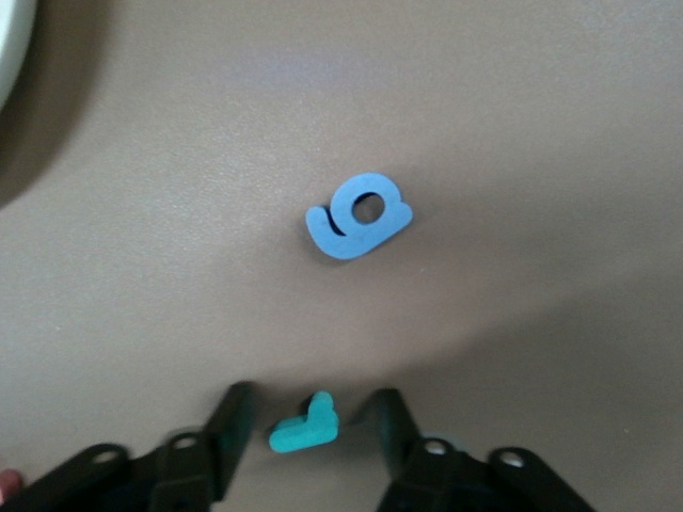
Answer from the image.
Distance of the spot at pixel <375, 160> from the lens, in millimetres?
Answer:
145
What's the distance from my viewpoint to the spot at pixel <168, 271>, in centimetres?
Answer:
15.3
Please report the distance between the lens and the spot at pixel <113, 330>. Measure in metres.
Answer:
0.156
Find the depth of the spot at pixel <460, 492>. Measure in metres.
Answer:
0.103
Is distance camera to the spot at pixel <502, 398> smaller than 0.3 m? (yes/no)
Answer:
yes
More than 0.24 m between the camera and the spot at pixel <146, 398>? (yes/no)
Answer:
no
